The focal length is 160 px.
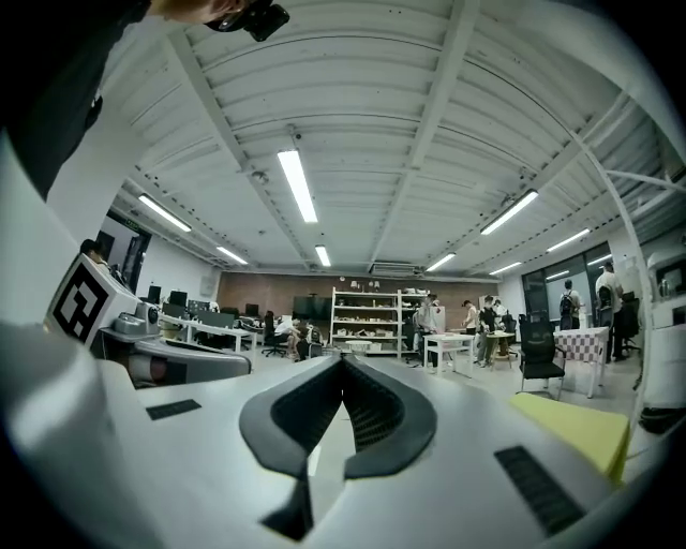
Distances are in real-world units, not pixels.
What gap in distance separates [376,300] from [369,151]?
385.0cm

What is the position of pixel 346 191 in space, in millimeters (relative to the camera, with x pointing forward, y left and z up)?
(2232, -30, 1263)

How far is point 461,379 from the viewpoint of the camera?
2.235 m

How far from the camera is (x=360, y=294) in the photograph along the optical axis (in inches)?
182.21

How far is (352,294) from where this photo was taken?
4.640m

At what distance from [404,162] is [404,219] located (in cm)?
125.0

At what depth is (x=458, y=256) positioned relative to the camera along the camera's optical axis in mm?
4015

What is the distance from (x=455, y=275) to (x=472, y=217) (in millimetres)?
2829

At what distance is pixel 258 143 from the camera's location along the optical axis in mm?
1415

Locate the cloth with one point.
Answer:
(573,430)

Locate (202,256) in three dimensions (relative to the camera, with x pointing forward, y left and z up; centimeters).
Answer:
(389.3, 422.7, 60.0)

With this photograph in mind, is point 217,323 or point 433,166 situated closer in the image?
point 433,166

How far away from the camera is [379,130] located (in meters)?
1.306

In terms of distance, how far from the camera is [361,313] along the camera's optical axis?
4.630 meters

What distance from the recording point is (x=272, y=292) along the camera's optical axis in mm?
4762

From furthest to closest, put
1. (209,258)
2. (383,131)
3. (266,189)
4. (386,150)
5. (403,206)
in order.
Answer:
1. (209,258)
2. (403,206)
3. (266,189)
4. (386,150)
5. (383,131)

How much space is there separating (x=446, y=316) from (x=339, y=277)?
11.674ft

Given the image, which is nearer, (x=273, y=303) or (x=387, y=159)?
(x=387, y=159)
